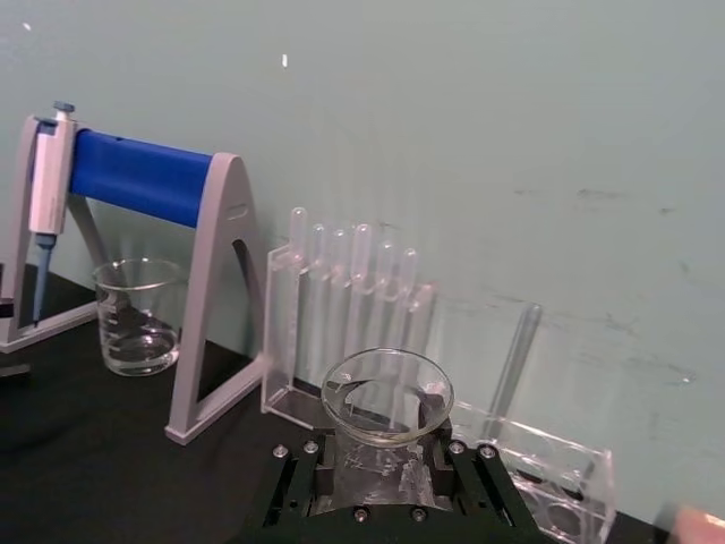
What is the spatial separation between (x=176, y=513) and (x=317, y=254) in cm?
24.9

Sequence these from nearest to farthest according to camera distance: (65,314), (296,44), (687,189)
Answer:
(687,189)
(296,44)
(65,314)

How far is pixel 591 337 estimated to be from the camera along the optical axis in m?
0.382

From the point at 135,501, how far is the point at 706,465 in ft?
1.570

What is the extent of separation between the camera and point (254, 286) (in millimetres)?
486

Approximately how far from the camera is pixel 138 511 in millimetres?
359

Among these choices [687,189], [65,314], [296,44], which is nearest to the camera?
[687,189]

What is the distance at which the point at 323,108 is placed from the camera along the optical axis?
0.433 meters

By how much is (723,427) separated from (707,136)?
231 mm

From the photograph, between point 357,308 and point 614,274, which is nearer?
point 614,274

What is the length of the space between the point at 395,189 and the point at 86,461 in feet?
1.234

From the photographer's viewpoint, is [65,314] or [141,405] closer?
[141,405]

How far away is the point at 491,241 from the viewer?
1.301 feet

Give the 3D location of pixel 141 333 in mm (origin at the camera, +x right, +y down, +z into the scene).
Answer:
(-249, 70, 505)

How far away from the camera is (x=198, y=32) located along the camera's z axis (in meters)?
0.474

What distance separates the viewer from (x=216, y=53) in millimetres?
472

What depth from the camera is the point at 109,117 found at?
576 mm

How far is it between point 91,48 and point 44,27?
0.090 meters

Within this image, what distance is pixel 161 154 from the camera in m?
0.424

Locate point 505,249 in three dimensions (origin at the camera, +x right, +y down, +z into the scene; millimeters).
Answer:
(129, -20, 393)

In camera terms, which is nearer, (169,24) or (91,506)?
(91,506)

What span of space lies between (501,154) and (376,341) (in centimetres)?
22.9

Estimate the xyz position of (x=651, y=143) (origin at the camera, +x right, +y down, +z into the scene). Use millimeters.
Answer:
(213, -94, 321)
